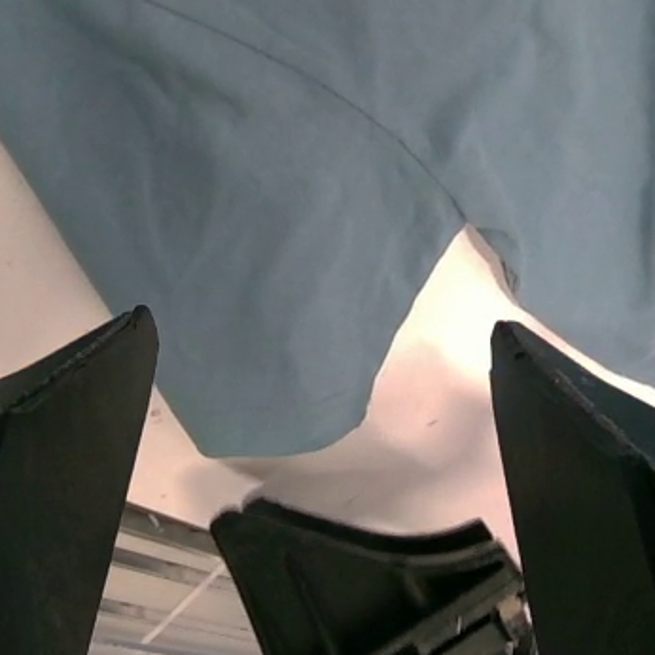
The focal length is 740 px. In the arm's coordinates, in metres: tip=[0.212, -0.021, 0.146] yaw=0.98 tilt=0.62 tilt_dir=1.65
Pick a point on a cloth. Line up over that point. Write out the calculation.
Cloth: at (281, 35)
Where the gripper would land: (143, 122)
Gap right in the image ≈ 0.051 m
Gap up in the image ≈ 0.025 m
Image right, in the arm's axes = (cos(yaw), sin(yaw)) = (cos(0.98), sin(0.98)) = (0.557, 0.830)
Image up, in the arm's axes = (-sin(yaw), cos(yaw)) = (-0.830, 0.557)
Move = gap right · image right + gap up · image up = 0.051 · (0.557, 0.830) + 0.025 · (-0.830, 0.557) = (0.008, 0.056) m
New position = tip + move = (0.212, -0.021) + (0.008, 0.056) = (0.220, 0.035) m
Length of the move = √(0.008² + 0.056²) = 0.057 m
Lined up to begin with (within 0.02 m)? 0.057 ≥ 0.02, so no
